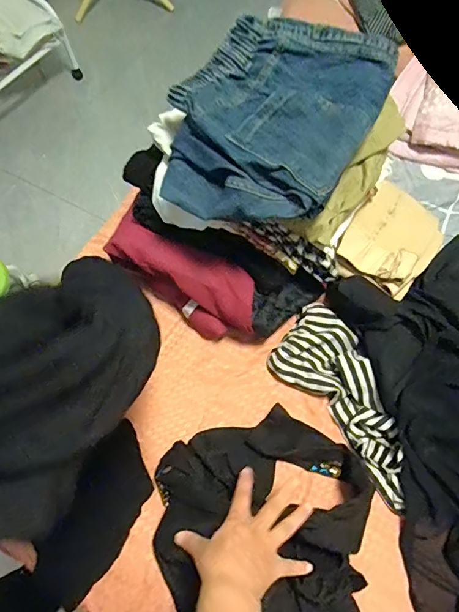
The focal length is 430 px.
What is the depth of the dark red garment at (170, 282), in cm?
72.5
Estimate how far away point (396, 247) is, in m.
0.693
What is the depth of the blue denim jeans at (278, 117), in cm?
58.1
